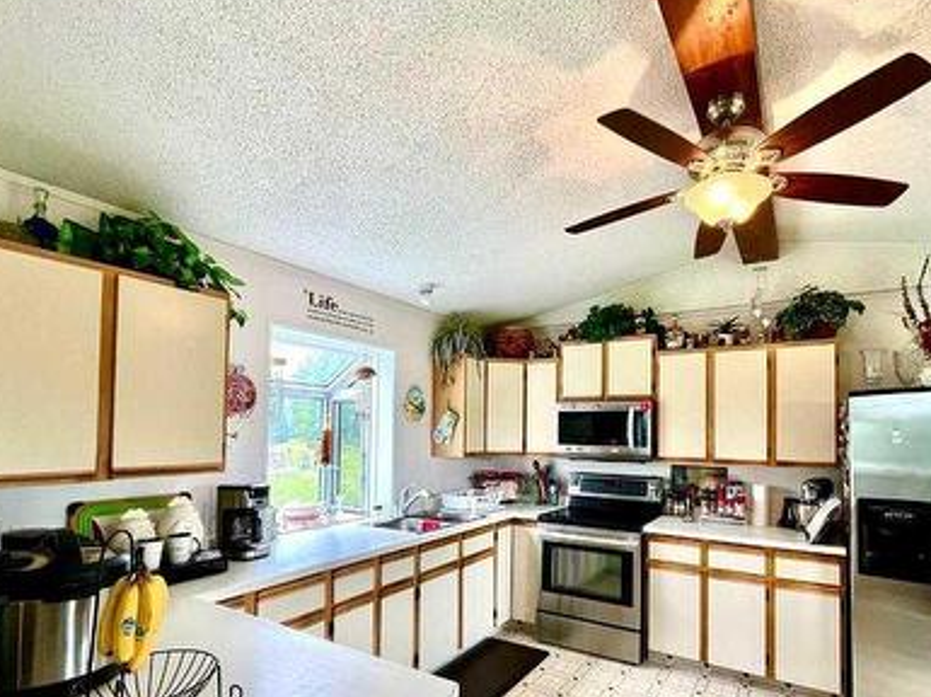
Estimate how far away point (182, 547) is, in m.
1.971
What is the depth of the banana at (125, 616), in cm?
102.1
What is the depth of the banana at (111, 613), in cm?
102.5
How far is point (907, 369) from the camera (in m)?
2.925
